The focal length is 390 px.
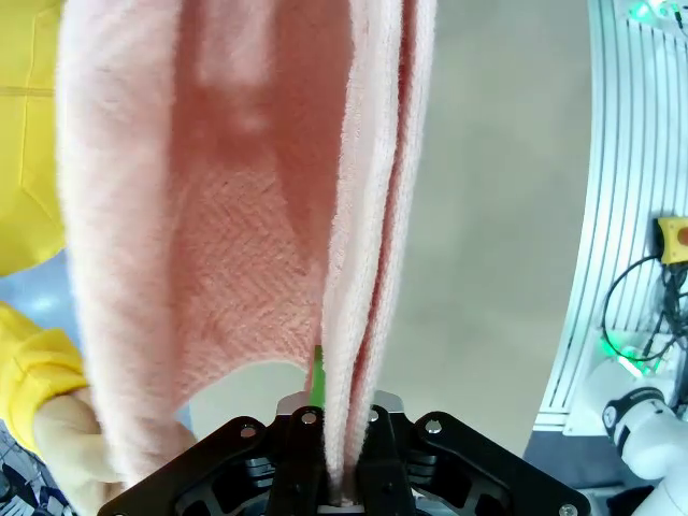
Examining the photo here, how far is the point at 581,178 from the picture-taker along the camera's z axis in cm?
44.7

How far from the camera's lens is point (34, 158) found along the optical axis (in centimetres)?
31.9

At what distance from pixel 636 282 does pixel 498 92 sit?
45.5cm

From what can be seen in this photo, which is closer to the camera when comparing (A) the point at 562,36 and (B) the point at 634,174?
(A) the point at 562,36

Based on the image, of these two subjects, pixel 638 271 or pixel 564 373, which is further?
pixel 564 373

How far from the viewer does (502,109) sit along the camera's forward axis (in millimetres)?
448

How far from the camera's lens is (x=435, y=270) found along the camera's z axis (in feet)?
1.685

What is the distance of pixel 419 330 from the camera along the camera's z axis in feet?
1.762

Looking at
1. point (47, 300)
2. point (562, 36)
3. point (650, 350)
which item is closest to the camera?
point (562, 36)

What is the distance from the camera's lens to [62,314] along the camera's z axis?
1825 millimetres

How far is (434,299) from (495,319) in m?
0.092

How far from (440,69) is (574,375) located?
604 millimetres

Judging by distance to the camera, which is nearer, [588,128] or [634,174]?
[588,128]

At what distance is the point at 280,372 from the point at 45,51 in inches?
21.84

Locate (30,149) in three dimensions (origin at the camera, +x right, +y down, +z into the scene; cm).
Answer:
(-33.7, -12.3, 31.0)

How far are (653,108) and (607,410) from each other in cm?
55.1

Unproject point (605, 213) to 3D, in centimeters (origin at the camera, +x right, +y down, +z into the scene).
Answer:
(45.9, -9.0, 57.2)

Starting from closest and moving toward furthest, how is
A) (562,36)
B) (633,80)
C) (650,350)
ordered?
(562,36)
(633,80)
(650,350)

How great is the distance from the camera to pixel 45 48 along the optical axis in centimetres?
28.8

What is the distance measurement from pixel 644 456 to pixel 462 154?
525 mm

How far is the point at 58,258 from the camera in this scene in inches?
68.63

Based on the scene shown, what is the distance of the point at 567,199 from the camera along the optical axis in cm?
45.8

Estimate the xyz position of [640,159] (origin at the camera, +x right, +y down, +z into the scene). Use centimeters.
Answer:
(52.9, -18.7, 53.5)
